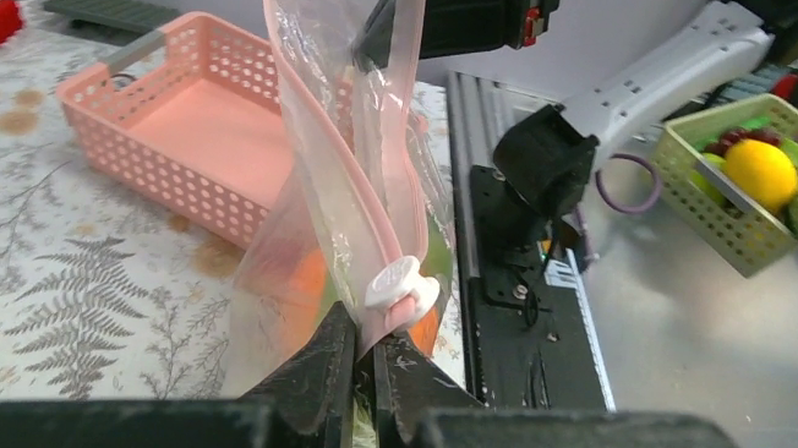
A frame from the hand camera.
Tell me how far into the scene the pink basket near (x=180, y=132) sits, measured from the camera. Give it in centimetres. 57.0 cm
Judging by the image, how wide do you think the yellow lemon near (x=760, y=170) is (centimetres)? 8.3 cm
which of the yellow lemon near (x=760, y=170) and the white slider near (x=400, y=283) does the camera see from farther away the yellow lemon
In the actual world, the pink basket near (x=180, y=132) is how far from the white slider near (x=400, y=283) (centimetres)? 52.2 cm
